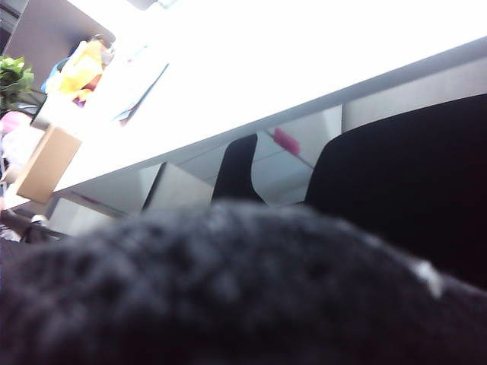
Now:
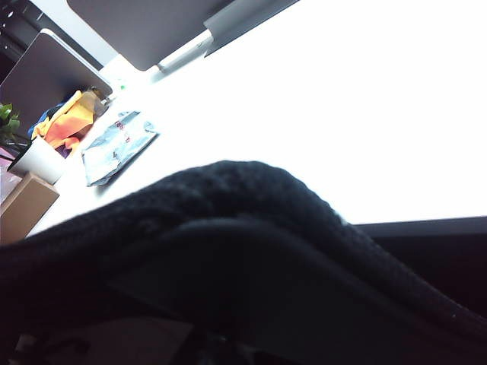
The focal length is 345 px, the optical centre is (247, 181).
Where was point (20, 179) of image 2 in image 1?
[43, 132]
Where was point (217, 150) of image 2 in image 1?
[230, 61]
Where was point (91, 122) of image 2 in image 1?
[100, 71]
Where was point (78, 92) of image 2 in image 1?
[84, 42]
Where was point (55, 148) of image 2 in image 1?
[71, 100]
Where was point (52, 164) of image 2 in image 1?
[70, 115]
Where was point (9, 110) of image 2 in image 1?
[22, 64]
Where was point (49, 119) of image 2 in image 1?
[59, 72]
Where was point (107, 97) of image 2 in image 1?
[112, 45]
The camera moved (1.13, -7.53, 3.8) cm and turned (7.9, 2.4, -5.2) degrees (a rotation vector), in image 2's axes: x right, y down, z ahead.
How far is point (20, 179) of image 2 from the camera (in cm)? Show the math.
Same point in image 1: (43, 132)
Lens distortion: small
Corrected for the turn = (43, 132) rotated by (-7.9, -2.4, 5.2) degrees = (29, 160)
Shift in y = 160 - 179 = -19 px
Pixels from centre = 160 - 181 = -21 px
Depth = (focal length * move down - pixels from centre * move ahead) / shift = (345 * (-7.53) - (-21) * 3.8) / (-19) = (-2597.85 - (-79.8)) / (-19) = -2518.05 / (-19) = 132.5 cm
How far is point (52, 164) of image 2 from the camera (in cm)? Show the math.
Same point in image 1: (70, 115)
Lens distortion: small
Corrected for the turn = (70, 115) rotated by (-7.9, -2.4, 5.2) degrees = (60, 146)
Shift in y = 146 - 164 = -18 px
Pixels from centre = 146 - 181 = -35 px
Depth = (focal length * move down - pixels from centre * move ahead) / shift = (345 * (-7.53) - (-35) * 3.8) / (-18) = (-2597.85 - (-133)) / (-18) = -2464.85 / (-18) = 136.9 cm
